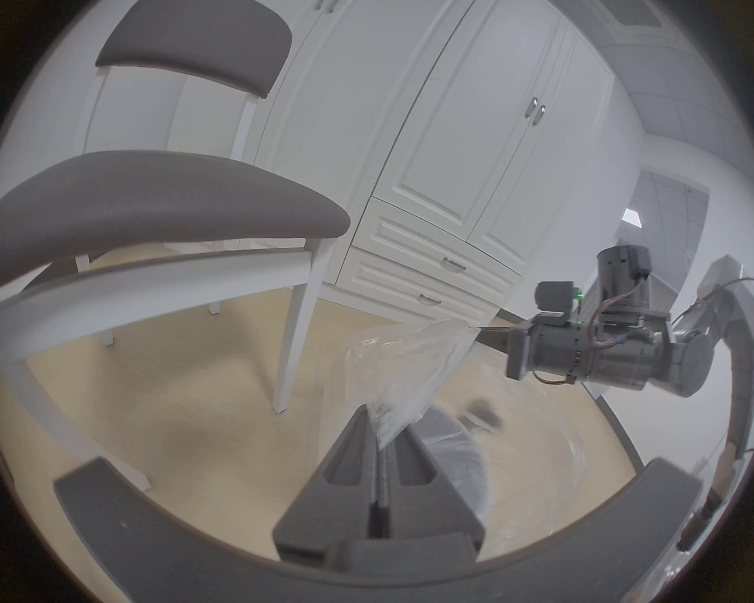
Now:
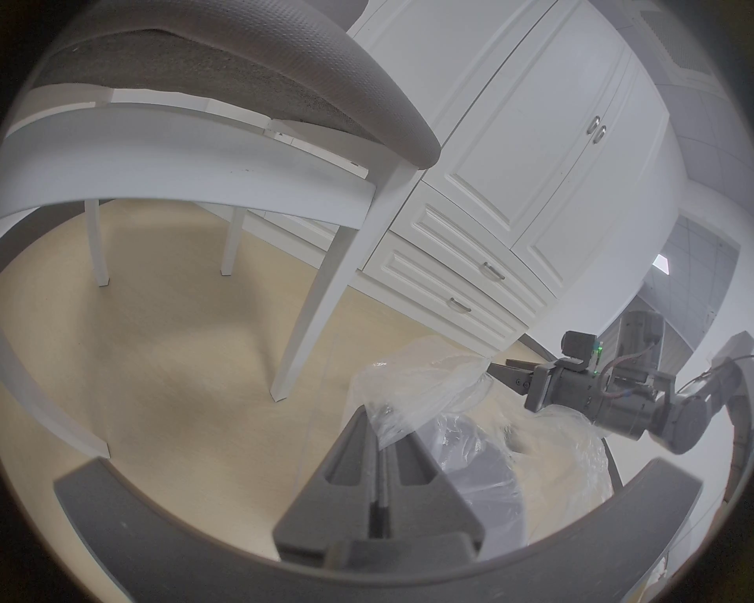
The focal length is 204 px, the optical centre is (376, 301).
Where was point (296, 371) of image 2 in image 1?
[288, 385]
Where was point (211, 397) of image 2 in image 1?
[225, 420]
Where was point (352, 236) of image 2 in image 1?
[304, 287]
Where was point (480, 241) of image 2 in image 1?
[436, 240]
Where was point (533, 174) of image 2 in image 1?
[476, 168]
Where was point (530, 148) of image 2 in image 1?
[469, 145]
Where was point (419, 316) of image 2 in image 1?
[395, 315]
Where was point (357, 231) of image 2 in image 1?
[306, 284]
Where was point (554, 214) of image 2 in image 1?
[503, 201]
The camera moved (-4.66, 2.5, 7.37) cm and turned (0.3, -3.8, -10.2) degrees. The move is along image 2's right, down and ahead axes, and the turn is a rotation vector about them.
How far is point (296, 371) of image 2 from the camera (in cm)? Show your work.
Same point in image 1: (288, 385)
Lens distortion: too large to triangulate
Depth by eye ≈ 28.8 cm
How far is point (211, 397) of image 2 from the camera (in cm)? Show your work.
Same point in image 1: (225, 420)
Lens distortion: too large to triangulate
Depth by eye ≈ 26.8 cm
